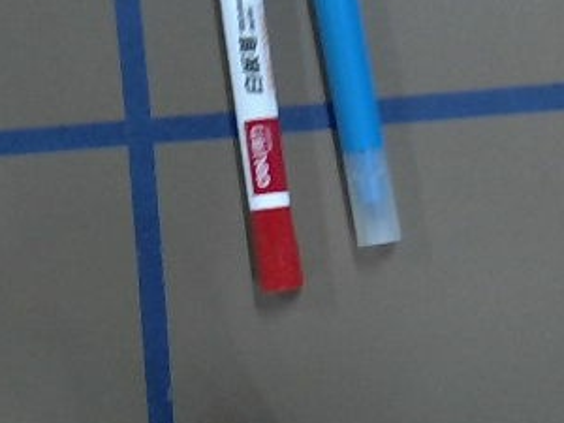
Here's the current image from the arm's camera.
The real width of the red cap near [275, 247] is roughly 0.017 m.
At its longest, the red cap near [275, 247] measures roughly 0.030 m.
